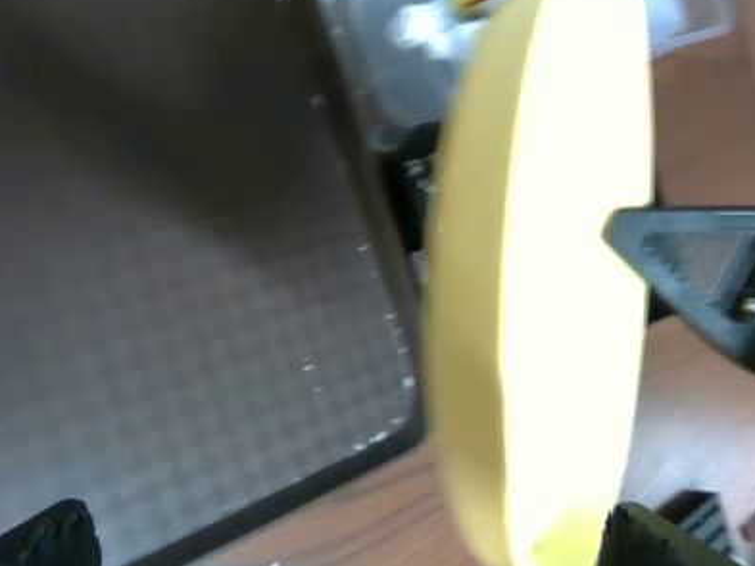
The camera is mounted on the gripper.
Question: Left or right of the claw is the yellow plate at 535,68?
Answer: It's right for the yellow plate at 535,68.

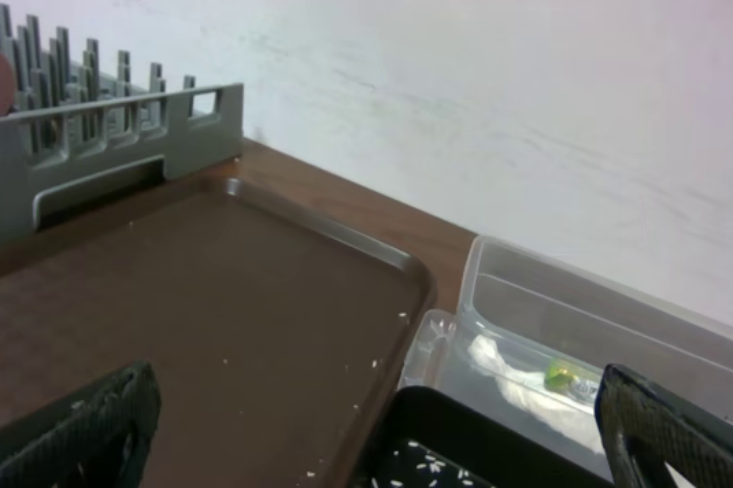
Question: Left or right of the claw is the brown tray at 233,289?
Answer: It's left for the brown tray at 233,289.

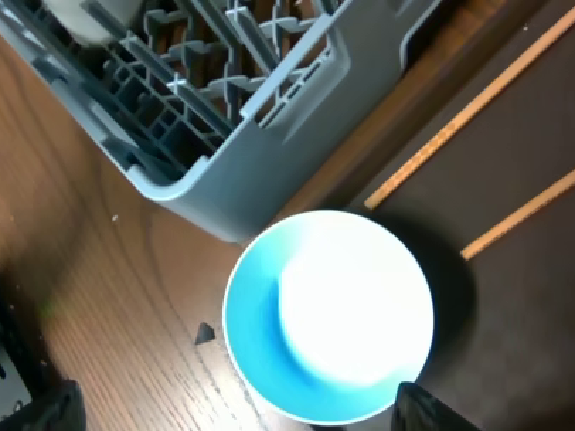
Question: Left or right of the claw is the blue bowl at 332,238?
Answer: It's right for the blue bowl at 332,238.

